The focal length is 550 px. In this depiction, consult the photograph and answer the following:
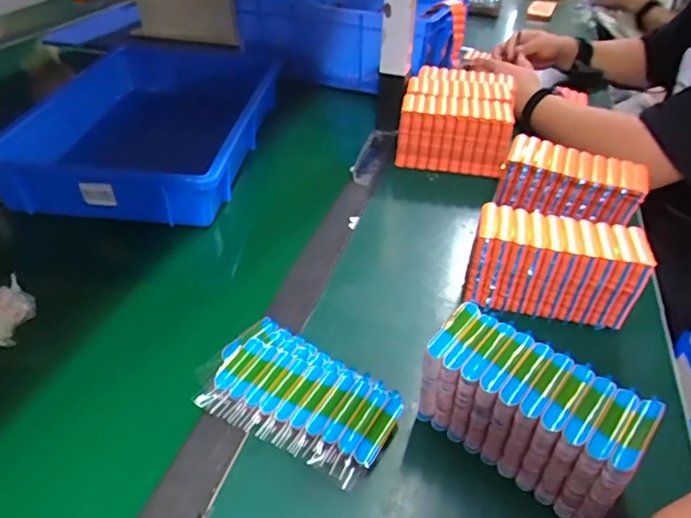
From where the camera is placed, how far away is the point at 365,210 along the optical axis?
2.350 feet

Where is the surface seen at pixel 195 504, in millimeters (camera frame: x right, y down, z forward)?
(-107, 175, 390)

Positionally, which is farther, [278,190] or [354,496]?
[278,190]

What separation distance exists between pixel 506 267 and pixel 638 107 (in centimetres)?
143.4

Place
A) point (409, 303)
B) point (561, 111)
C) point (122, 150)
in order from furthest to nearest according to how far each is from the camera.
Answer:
point (122, 150) > point (561, 111) > point (409, 303)

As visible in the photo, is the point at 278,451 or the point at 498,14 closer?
the point at 278,451

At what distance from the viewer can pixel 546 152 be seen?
2.240 feet

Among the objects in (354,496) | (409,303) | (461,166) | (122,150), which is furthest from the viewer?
(122,150)

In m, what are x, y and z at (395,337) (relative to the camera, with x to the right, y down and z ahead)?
(0.048, 0.076, 0.533)

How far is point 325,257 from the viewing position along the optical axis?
0.646 m

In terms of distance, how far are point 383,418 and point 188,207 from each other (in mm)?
351

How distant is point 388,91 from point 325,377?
57.0cm

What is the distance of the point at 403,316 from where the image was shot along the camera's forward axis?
1.831 ft

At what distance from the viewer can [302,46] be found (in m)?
1.074

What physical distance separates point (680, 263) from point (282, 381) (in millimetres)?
763

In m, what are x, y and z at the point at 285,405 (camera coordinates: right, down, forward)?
(-0.049, 0.119, 0.445)

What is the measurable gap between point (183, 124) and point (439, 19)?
0.512 meters

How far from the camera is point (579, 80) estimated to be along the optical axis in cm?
122.5

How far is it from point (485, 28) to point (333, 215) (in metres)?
1.445

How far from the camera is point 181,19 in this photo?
1299 millimetres

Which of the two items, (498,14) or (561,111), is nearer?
(561,111)

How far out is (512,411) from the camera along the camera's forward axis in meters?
0.383

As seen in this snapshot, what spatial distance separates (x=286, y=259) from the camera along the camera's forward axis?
759 mm
